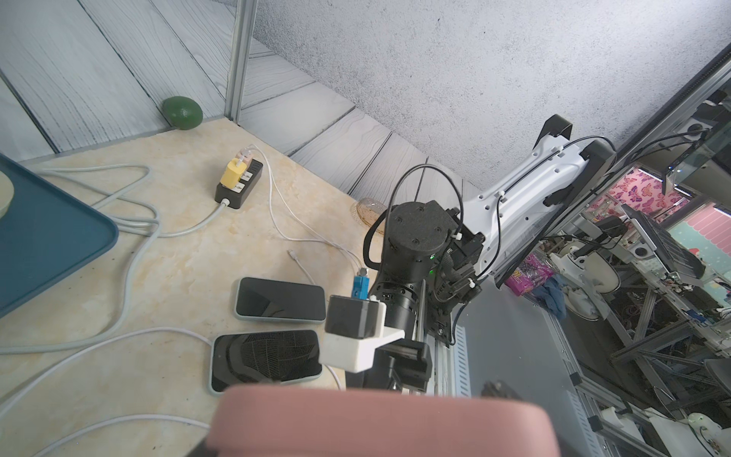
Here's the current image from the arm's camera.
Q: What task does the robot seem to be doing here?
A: It seems to be handling charging cables and plugs at a tabletop power strip.
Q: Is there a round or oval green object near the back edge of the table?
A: Yes, a green object sits there by the wall panels.
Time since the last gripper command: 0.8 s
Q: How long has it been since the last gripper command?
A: 0.8 s
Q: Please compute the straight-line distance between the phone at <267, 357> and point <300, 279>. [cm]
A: 14.8 cm.
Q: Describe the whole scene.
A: A tabletop with a beige, marbled look holds dark-screened devices, pale cables, a power strip and part of a blue tray. A black and white robot arm reaches in from the right, with pale wood-look panels and a grey wall behind the table. Further off on the right is a cluttered area with equipment and pink patterned material.
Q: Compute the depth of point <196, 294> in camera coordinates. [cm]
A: 37.4 cm.
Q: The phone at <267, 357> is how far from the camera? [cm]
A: 36.0 cm.
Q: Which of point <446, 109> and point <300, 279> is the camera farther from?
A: Point <446, 109>.
